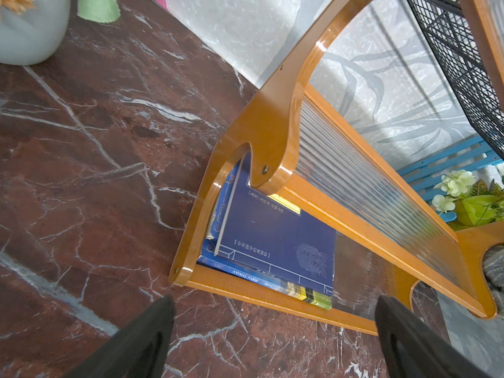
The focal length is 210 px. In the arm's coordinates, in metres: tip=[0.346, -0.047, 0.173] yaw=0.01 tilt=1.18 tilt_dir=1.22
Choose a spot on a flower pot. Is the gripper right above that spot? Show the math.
Flower pot: pixel (24, 36)
Going straight down, the gripper lands at: (164, 322)
Gap right in the image ≈ -0.173 m
Gap up in the image ≈ 0.184 m
Image right, in the arm's axes = (cos(yaw), sin(yaw)) = (cos(0.01), sin(0.01)) = (1.000, 0.010)
Image up, in the arm's axes = (-sin(yaw), cos(yaw)) = (-0.010, 1.000)
Move = gap right * image right + gap up * image up = -0.173 * (1.000, 0.010) + 0.184 * (-0.010, 1.000) = (-0.175, 0.182) m
New position = tip + move = (0.346, -0.047) + (-0.175, 0.182) = (0.171, 0.135) m
Length of the move = sqrt((-0.175)^2 + 0.182^2) = 0.252 m
Lined up (within 0.02 m)? 0.252 >= 0.02, so no
